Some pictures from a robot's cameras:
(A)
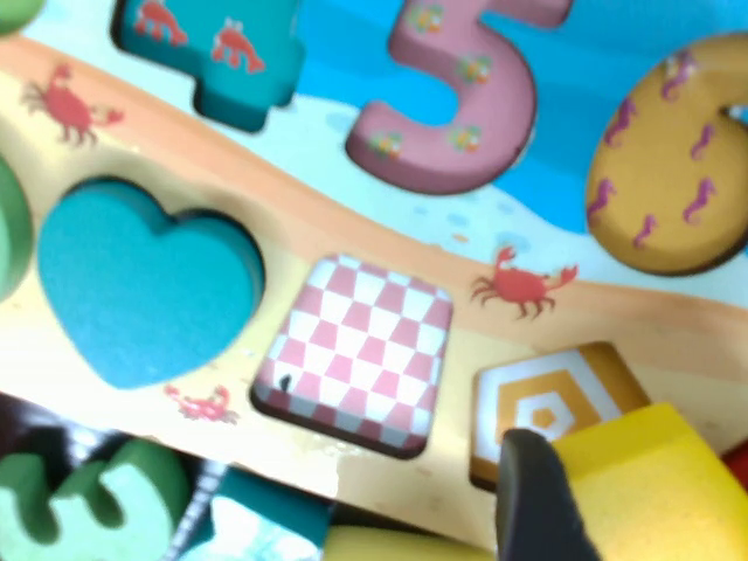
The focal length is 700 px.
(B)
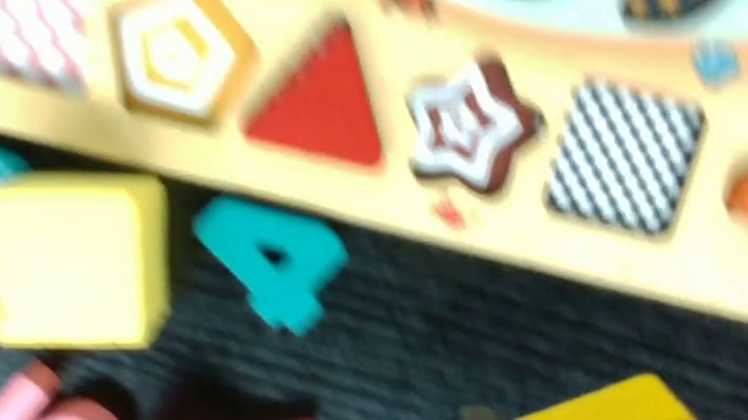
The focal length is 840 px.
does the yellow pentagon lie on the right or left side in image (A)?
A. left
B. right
B
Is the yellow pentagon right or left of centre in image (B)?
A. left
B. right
A
